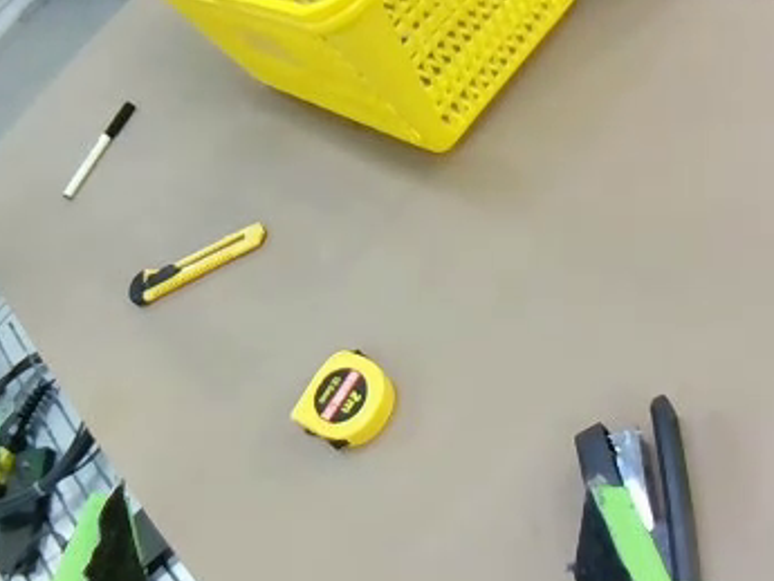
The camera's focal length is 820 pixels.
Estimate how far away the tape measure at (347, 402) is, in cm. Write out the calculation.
True size ≈ 5.6 cm
Endpoints: (326, 437), (373, 364)
Size in pixels = √((373 - 326)² + (437 - 364)²) = 87 px
Distance from the camera = focal length × true size / size in pixels = 820 × 5.6 / 87 = 52.8 cm
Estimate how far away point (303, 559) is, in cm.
49.2
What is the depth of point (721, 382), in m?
0.420
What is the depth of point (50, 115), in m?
1.044
